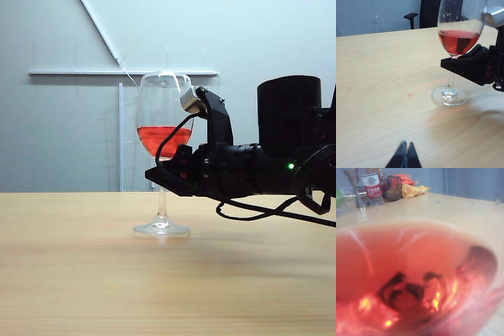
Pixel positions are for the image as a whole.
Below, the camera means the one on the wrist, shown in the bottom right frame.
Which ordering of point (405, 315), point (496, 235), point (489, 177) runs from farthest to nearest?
point (489, 177) > point (496, 235) > point (405, 315)

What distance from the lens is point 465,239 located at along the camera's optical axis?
341mm

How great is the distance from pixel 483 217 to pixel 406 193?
0.486 meters

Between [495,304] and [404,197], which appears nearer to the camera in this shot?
[495,304]

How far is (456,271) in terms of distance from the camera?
0.796 ft

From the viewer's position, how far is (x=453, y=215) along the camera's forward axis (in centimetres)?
52.8

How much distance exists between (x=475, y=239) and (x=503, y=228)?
10.4 centimetres

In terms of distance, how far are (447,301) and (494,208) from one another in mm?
469

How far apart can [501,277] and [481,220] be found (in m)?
0.265

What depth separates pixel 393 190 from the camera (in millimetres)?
797

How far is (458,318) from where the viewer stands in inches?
6.96

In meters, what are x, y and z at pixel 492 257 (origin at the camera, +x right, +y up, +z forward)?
(0.124, -0.009, 0.268)

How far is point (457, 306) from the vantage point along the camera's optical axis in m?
0.189

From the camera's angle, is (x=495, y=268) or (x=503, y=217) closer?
(x=495, y=268)

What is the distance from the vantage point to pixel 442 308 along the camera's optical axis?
0.614ft

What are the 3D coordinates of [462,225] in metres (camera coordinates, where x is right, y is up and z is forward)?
(0.116, 0.073, 0.433)

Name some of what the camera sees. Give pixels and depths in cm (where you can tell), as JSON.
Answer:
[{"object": "yellow cloth", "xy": [414, 189], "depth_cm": 84.7}, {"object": "metal jigger", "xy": [355, 188]}, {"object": "bottle", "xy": [372, 185]}, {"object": "dark mug", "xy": [391, 187], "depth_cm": 78.8}, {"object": "red-filled bowl", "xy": [410, 280]}]

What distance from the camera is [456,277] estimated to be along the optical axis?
230 millimetres
